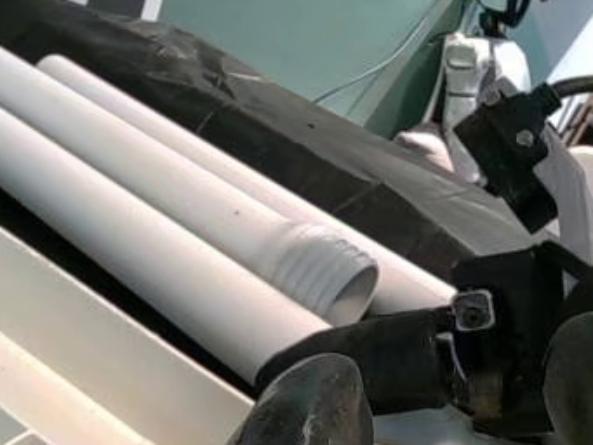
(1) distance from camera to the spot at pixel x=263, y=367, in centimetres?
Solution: 26.0
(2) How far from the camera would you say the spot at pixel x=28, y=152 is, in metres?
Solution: 0.344
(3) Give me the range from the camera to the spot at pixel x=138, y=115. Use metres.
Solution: 0.425
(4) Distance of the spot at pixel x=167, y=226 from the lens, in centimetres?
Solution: 31.6
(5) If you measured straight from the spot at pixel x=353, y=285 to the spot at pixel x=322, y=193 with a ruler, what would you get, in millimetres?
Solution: 175
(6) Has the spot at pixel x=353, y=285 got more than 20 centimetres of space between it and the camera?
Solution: Yep
